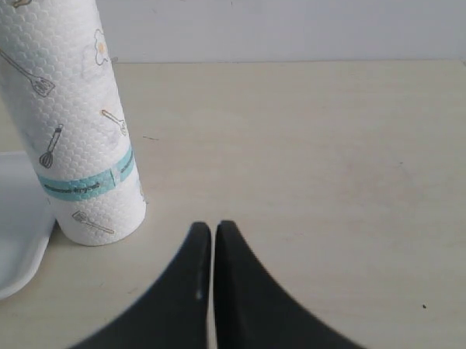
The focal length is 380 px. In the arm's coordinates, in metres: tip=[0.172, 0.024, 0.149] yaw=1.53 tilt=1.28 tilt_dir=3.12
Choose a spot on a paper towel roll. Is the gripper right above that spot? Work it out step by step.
Paper towel roll: at (36, 26)
Going straight down, the gripper lands: below the image
Gap right in the image ~ -0.104 m
Gap up in the image ~ 0.150 m
Image right, in the arm's axes = (cos(yaw), sin(yaw)) = (cos(1.53), sin(1.53)) = (0.041, 0.999)
Image up, in the arm's axes = (-sin(yaw), cos(yaw)) = (-0.999, 0.041)
Move = gap right * image right + gap up * image up = -0.104 * (0.041, 0.999) + 0.150 * (-0.999, 0.041) = (-0.154, -0.098) m
Target = tip + move = (0.172, 0.024) + (-0.154, -0.098) = (0.018, -0.074) m
Length of the move = sqrt((-0.154)**2 + (-0.098)**2) = 0.183 m
Lined up (within 0.02 m)? 0.183 >= 0.02, so no
